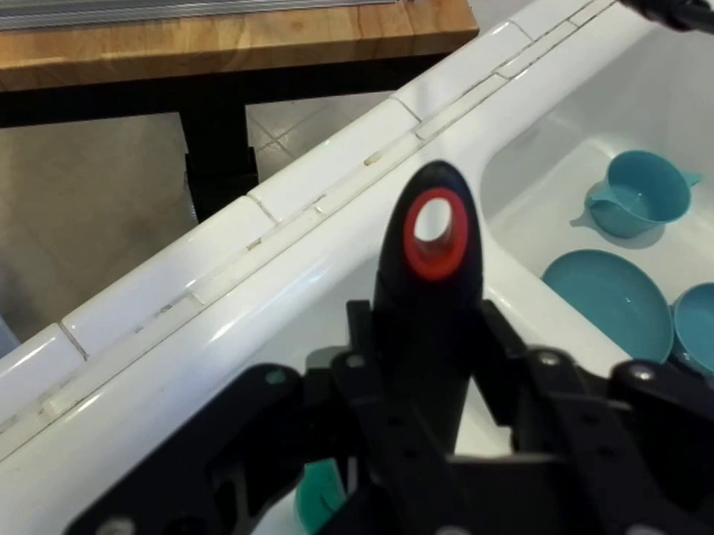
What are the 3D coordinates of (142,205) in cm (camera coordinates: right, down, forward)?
(-58.9, -17.1, 146.5)

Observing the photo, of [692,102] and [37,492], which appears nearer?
[37,492]

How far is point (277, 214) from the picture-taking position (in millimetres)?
396

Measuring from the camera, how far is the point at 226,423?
0.336 feet

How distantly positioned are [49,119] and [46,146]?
109.4 cm

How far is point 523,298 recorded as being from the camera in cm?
42.0

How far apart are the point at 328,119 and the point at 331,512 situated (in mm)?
1340

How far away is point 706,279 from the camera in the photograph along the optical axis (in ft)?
2.123

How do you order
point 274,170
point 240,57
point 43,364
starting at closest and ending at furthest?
point 43,364 → point 240,57 → point 274,170

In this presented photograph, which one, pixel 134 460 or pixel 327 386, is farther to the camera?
pixel 134 460

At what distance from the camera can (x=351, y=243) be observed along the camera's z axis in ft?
1.297

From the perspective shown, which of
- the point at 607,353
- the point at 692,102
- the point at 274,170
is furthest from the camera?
the point at 274,170

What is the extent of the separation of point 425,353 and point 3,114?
59.8 centimetres

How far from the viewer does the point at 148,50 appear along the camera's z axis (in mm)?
545

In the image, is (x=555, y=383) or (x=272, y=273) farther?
(x=272, y=273)

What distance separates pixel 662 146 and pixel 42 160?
4.930 feet

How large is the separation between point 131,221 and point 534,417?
1.486 m

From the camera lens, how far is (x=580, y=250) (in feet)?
1.966

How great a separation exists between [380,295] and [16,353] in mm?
282

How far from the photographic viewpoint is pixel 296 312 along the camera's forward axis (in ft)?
1.229

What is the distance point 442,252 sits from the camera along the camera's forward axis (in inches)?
5.74

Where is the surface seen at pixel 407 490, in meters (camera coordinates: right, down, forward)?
(0.007, 0.032, 0.079)

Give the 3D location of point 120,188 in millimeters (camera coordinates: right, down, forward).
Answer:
(-656, -220, 1479)
